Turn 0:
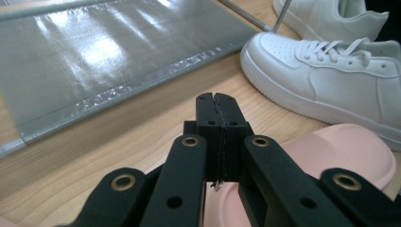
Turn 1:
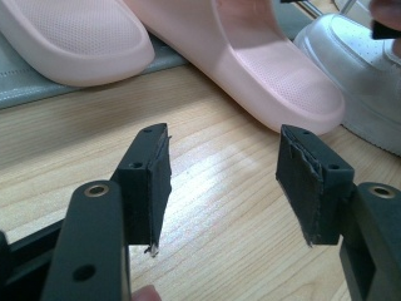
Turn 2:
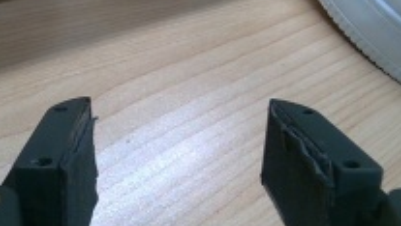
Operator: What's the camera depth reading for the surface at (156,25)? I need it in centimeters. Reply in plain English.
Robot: The surface at (156,25) sits about 22.0 cm away.
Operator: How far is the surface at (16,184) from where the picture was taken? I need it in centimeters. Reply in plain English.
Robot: It's about 7.3 cm away.
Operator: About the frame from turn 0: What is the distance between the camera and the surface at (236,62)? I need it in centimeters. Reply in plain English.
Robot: The camera is 35.7 cm from the surface at (236,62).
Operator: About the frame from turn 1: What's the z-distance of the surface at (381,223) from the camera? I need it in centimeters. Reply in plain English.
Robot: It's about 6.1 cm away.
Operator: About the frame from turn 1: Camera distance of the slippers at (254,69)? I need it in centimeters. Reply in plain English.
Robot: Depth: 20.8 cm.
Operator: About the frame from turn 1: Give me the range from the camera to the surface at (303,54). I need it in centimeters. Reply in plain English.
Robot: The surface at (303,54) sits about 24.8 cm away.
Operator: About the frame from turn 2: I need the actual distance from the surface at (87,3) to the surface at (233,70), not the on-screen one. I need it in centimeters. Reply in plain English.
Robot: Estimated: 8.1 cm.
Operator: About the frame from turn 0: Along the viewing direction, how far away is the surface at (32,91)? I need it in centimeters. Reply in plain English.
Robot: Maybe 25.4 cm.
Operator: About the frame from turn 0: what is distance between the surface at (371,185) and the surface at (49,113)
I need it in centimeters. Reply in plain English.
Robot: Around 28.9 cm.
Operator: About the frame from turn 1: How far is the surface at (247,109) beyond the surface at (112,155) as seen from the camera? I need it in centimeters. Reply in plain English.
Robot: Approximately 4.4 cm.
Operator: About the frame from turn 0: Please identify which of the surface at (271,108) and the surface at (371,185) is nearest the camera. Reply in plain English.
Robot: The surface at (371,185) is nearer the lens.
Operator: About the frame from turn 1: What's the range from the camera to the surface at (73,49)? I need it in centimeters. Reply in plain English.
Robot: Close to 17.2 cm.
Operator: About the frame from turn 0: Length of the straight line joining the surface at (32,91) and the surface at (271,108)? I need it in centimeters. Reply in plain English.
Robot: Roughly 32.0 cm in a straight line.
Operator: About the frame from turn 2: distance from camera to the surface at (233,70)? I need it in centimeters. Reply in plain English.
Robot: 22.2 cm, roughly.
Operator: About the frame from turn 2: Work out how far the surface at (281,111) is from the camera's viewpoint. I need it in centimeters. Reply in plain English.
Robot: The depth is 10.6 cm.
